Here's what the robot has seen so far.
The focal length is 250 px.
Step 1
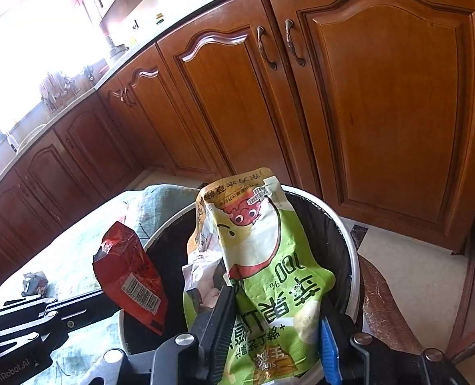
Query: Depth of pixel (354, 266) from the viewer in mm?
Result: 132
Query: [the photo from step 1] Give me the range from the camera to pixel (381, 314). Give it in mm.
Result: 348
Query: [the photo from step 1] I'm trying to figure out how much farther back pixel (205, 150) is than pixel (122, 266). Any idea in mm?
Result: 864
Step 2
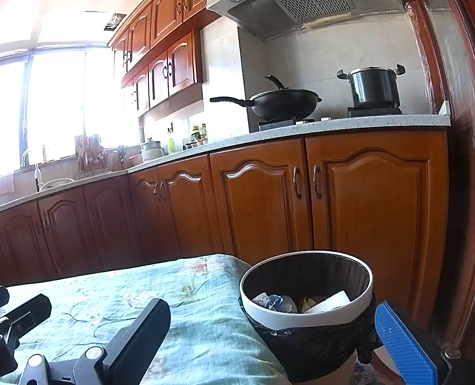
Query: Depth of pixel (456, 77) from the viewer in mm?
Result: 511
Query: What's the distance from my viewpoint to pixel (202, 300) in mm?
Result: 366
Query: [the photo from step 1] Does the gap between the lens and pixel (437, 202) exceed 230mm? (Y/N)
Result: Y
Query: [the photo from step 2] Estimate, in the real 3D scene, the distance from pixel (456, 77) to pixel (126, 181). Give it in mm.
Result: 1968
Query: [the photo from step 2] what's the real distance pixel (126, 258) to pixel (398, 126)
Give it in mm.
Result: 1816
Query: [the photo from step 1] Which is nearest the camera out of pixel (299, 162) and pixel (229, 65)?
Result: pixel (229, 65)
